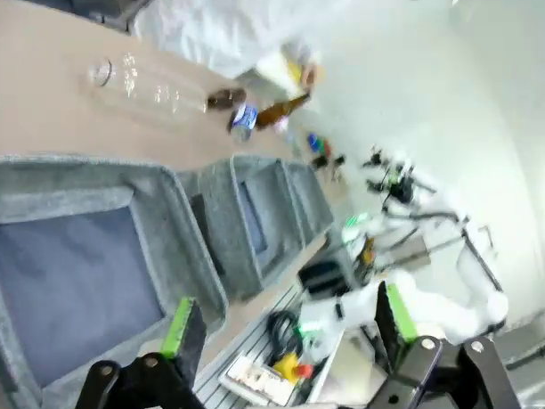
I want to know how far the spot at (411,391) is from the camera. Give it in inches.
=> 2.7
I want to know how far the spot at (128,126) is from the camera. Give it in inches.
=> 18.3
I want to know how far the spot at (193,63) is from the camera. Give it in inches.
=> 29.2
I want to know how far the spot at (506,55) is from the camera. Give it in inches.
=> 81.5
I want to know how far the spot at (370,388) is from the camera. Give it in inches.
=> 42.4
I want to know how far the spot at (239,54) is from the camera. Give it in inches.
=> 34.7
